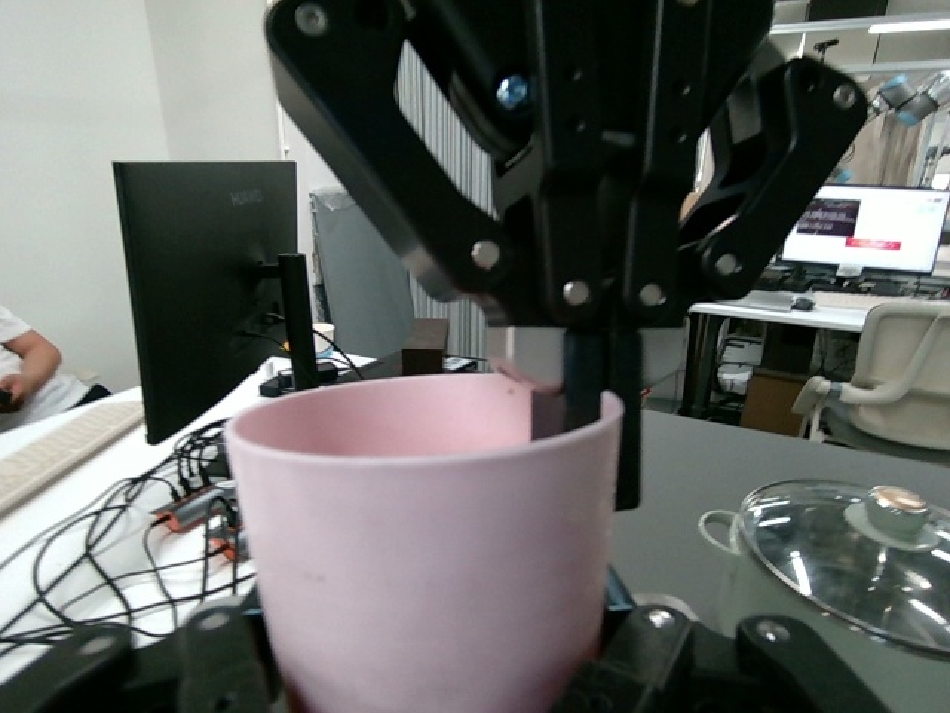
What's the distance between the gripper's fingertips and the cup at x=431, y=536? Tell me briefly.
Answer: Straight-line range from the fingertips to the cup at x=431, y=536: 3.4 inches.
